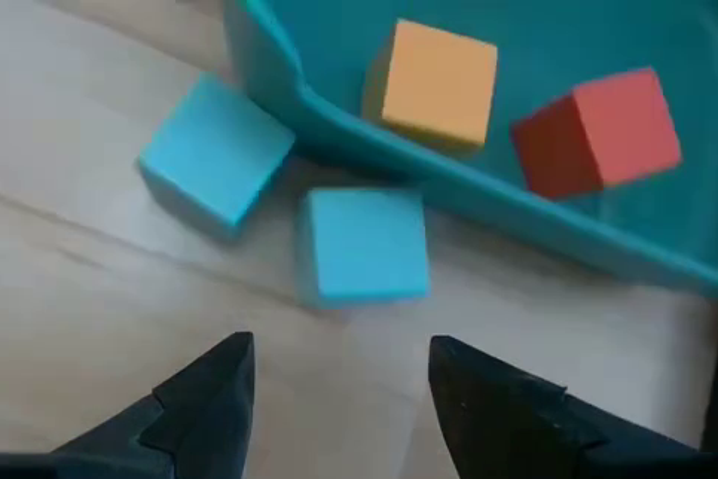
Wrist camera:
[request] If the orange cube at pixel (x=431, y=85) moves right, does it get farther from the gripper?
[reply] yes
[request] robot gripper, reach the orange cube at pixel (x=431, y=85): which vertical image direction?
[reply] up
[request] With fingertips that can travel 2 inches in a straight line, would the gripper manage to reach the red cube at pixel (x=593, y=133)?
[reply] no
